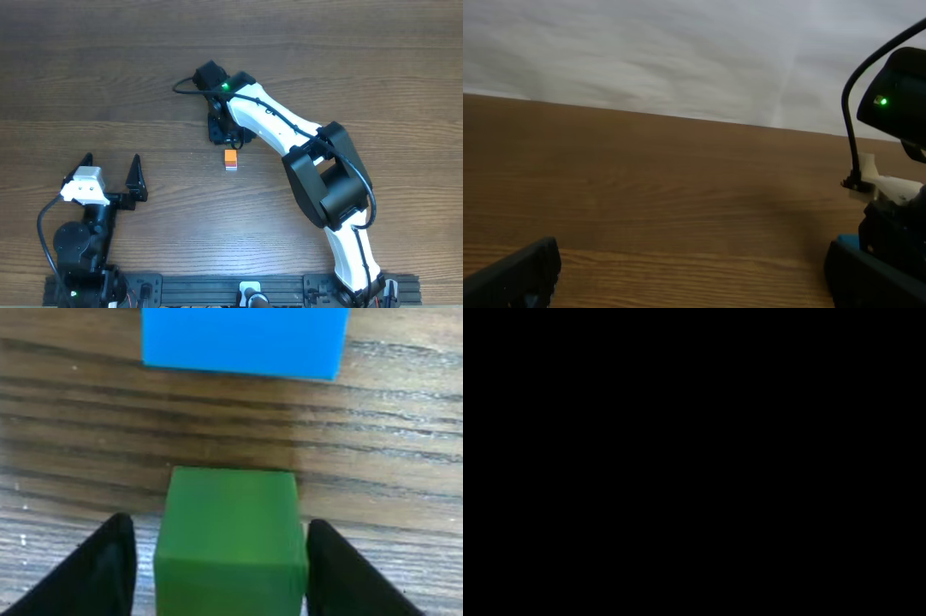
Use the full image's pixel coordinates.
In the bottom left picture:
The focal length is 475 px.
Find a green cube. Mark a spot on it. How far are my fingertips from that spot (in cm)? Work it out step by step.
Where the fingertips would meet: at (217, 541), depth ≈ 9.9 cm
Green cube: at (229, 550), depth ≈ 8.0 cm
Forward = object depth − fingertip depth = 8.0 − 9.9 = -1.9 cm
Right of the fingertips ≈ 0.2 cm
Down from the fingertips ≈ -0.4 cm
Distance = √(forward² + right² + down²) = √((-1.9)² + 0.2² + (-0.4)²) = 2.0 cm
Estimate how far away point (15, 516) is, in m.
0.109
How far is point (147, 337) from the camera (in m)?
0.061
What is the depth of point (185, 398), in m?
0.094
